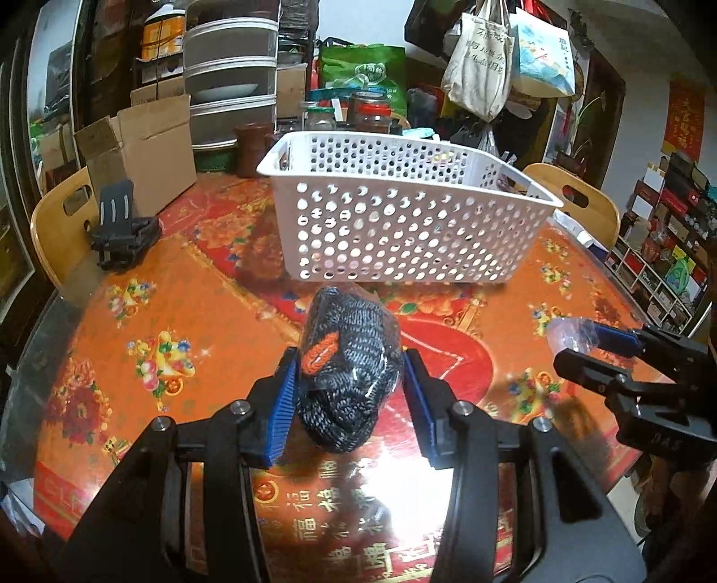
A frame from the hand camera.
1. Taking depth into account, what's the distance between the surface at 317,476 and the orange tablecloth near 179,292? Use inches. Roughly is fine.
Best guess: 9 inches.
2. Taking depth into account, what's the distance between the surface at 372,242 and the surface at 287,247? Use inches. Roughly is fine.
Best guess: 3 inches.
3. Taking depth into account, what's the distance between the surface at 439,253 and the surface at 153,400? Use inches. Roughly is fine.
Best guess: 11 inches.
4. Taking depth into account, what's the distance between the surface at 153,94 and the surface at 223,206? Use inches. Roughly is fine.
Best guess: 31 inches.
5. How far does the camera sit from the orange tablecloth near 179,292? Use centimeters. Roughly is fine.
Looks like 25 centimeters.
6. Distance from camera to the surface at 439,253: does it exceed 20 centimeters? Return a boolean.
true
